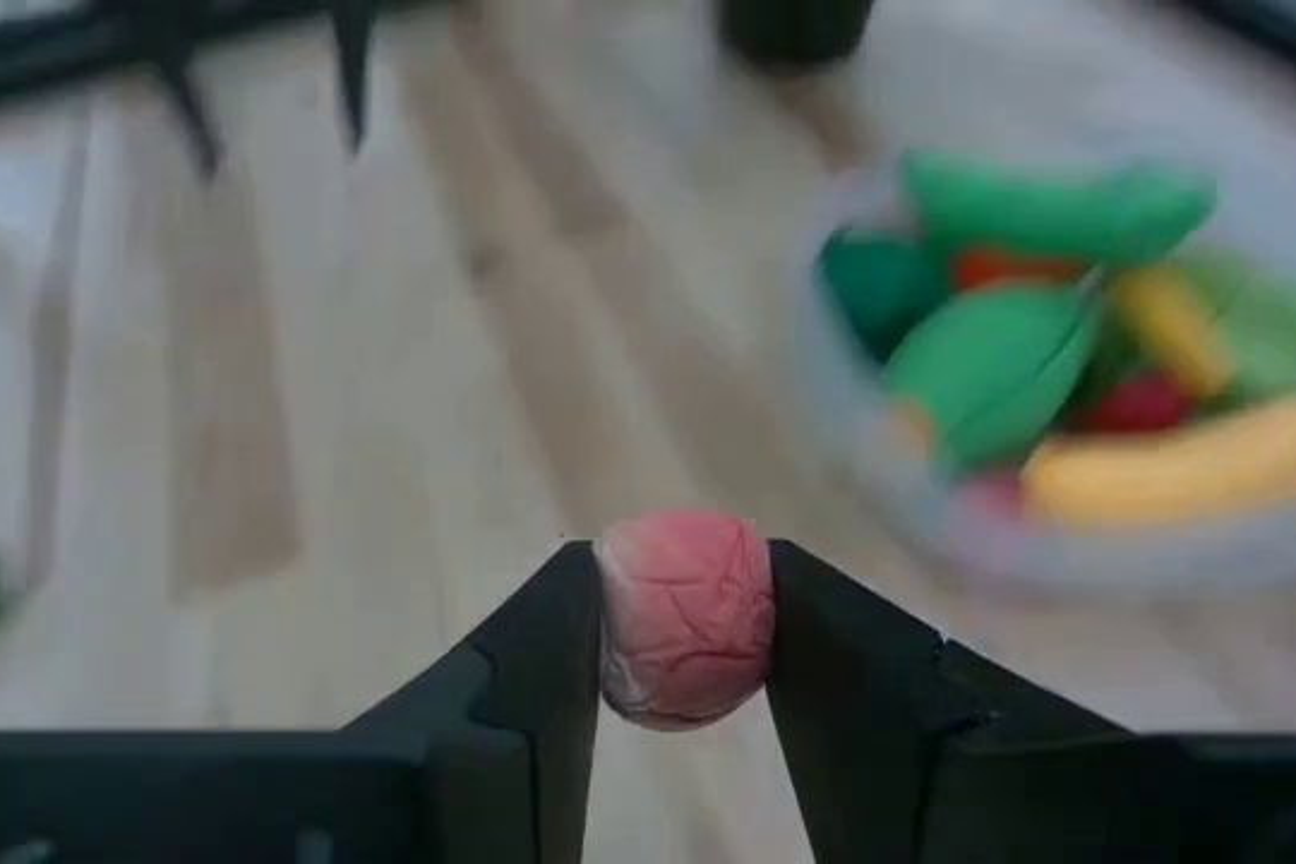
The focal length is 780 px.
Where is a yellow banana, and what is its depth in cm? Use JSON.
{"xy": [1155, 303], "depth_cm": 24.0}
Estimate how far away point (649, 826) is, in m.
0.211
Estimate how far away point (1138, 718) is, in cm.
21.4
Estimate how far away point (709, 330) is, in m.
0.314
